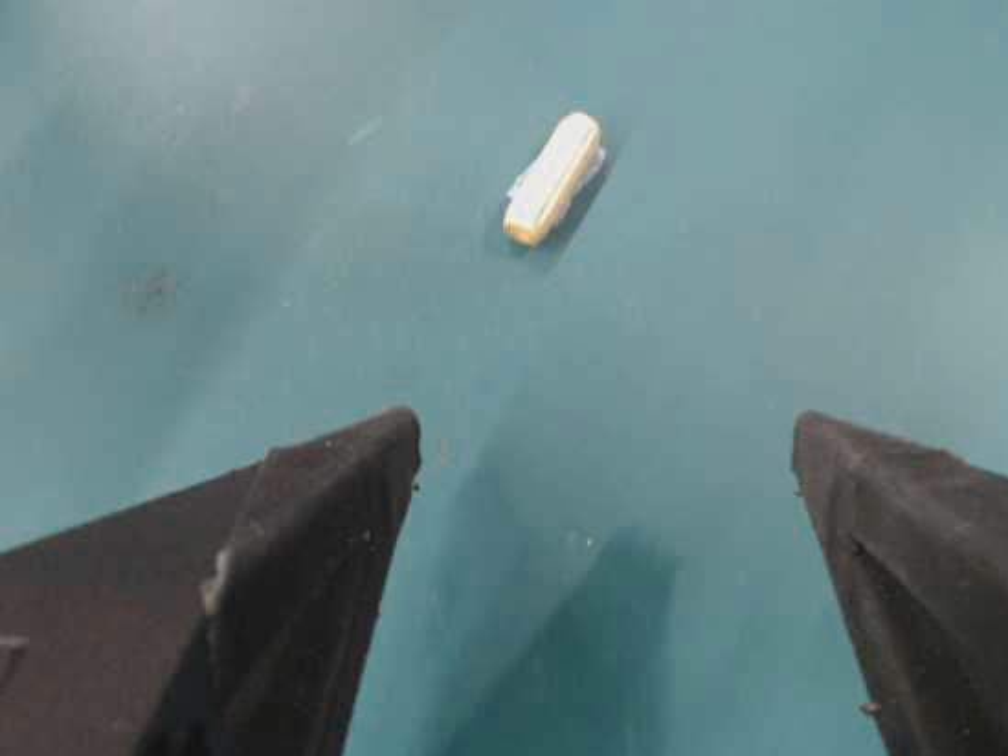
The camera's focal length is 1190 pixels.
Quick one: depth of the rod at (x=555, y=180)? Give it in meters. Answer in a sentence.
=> From where the picture was taken, the rod at (x=555, y=180) is about 0.212m away.
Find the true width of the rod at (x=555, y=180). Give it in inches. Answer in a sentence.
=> The real-world width of the rod at (x=555, y=180) is close to 0.4in.
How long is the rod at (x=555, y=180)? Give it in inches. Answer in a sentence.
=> The object referred to as the rod at (x=555, y=180) is roughly 1.1in long.
